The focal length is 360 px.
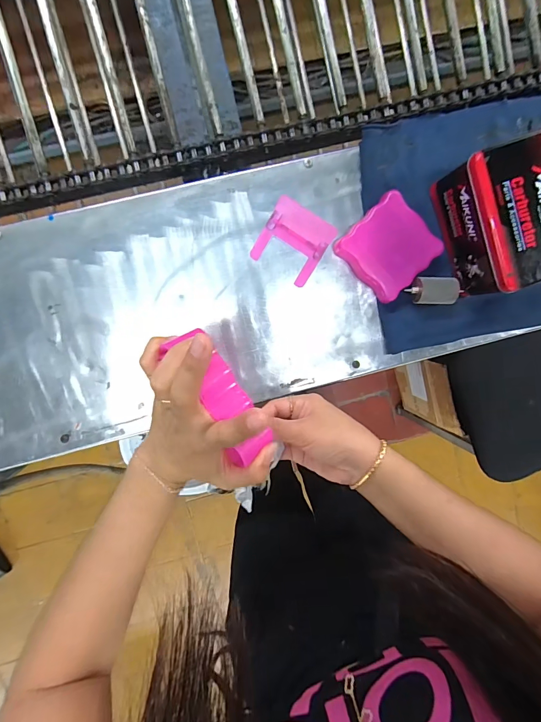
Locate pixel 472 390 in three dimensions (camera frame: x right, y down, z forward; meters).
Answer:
(0.450, 0.065, 0.804)

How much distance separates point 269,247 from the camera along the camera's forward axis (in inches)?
18.74

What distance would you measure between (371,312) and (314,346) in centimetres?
9.2

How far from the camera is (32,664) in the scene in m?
0.272

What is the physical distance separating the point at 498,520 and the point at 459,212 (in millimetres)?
345

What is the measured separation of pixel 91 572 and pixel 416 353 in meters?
0.449

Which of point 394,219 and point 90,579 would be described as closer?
point 90,579

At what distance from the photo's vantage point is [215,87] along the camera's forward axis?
20.55 inches

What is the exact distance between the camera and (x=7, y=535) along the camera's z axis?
1.230 m

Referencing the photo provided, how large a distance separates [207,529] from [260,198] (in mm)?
1180

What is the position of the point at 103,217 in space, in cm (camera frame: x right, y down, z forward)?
(-21.4, -18.4, 46.3)

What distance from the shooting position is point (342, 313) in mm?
498

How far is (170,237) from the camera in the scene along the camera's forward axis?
0.464 m

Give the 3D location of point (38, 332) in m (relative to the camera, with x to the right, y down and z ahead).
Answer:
(-0.296, -0.036, 0.460)

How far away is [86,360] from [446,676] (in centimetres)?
47.0

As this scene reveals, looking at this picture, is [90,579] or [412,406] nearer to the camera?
[90,579]

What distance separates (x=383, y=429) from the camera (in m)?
1.314

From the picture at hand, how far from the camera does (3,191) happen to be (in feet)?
1.505

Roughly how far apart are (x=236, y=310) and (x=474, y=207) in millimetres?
307

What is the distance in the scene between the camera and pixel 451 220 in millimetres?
457

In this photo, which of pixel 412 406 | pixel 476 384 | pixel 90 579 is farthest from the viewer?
pixel 412 406

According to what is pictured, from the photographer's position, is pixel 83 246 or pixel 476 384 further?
pixel 476 384

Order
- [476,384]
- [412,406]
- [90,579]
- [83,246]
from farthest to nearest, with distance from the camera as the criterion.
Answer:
[412,406]
[476,384]
[83,246]
[90,579]
